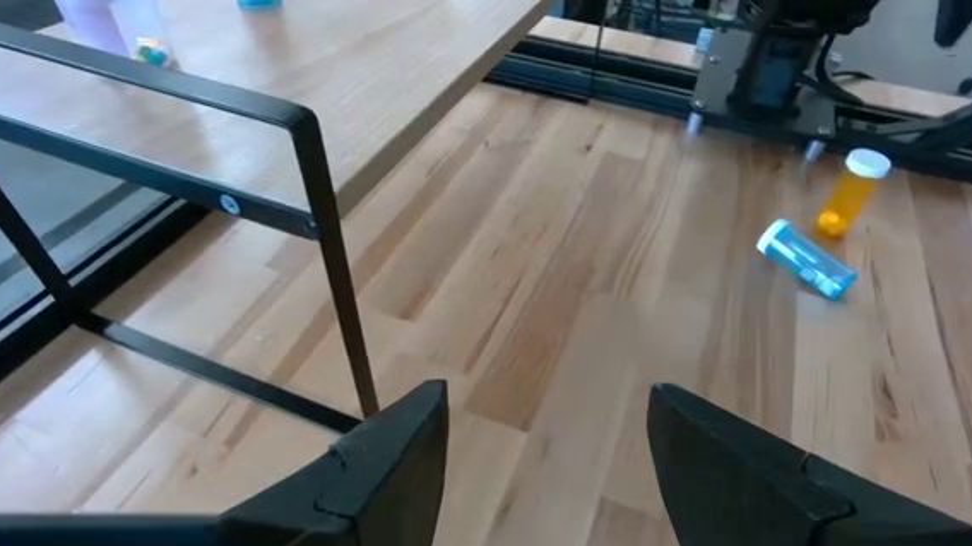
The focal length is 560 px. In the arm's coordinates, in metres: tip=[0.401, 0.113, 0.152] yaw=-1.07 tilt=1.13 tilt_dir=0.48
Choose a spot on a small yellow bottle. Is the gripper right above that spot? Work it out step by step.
Small yellow bottle: pixel (868, 163)
Going straight down, the gripper lands: below the picture
Gap right in the picture ≈ 0.240 m
Gap up in the picture ≈ 0.271 m
Picture right, in the arm's axes = (cos(yaw), sin(yaw)) = (cos(-1.07), sin(-1.07)) = (0.480, -0.877)
Picture up, in the arm's axes = (-sin(yaw), cos(yaw)) = (0.877, 0.480)
Move = gap right × picture right + gap up × picture up = 0.240 × (0.480, -0.877) + 0.271 × (0.877, 0.480) = (0.353, -0.080) m
Goal = tip + move = (0.401, 0.113) + (0.353, -0.080) = (0.754, 0.033) m
Length of the move = √(0.353² + (-0.080)²) = 0.362 m
Lined up (within 0.02 m)? 0.362 ≥ 0.02, so no
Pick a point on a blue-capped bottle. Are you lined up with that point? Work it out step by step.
Blue-capped bottle: pixel (784, 245)
Going straight down, the gripper lands: below the picture
Gap right in the picture ≈ 0.185 m
Gap up in the picture ≈ 0.235 m
Picture right, in the arm's axes = (cos(yaw), sin(yaw)) = (cos(-1.07), sin(-1.07)) = (0.480, -0.877)
Picture up, in the arm's axes = (-sin(yaw), cos(yaw)) = (0.877, 0.480)
Move = gap right × picture right + gap up × picture up = 0.185 × (0.480, -0.877) + 0.235 × (0.877, 0.480) = (0.295, -0.049) m
Goal = tip + move = (0.401, 0.113) + (0.295, -0.049) = (0.696, 0.064) m
Length of the move = √(0.295² + (-0.049)²) = 0.299 m
Lined up (within 0.02 m)? 0.299 ≥ 0.02, so no
